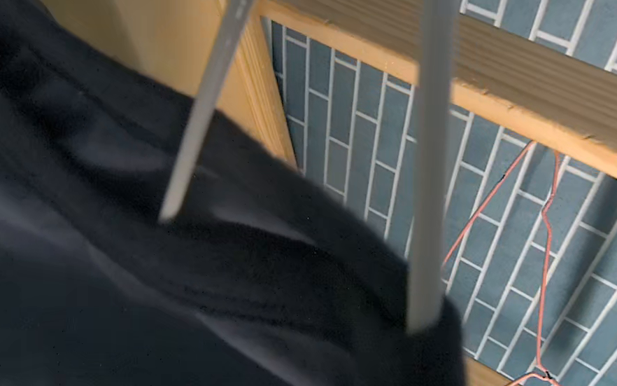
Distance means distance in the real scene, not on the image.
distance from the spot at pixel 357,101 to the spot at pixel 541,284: 35 centimetres
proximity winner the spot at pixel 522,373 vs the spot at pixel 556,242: the spot at pixel 556,242
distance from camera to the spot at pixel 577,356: 64 centimetres
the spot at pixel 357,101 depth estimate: 65 centimetres
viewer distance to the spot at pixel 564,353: 65 centimetres
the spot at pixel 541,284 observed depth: 61 centimetres
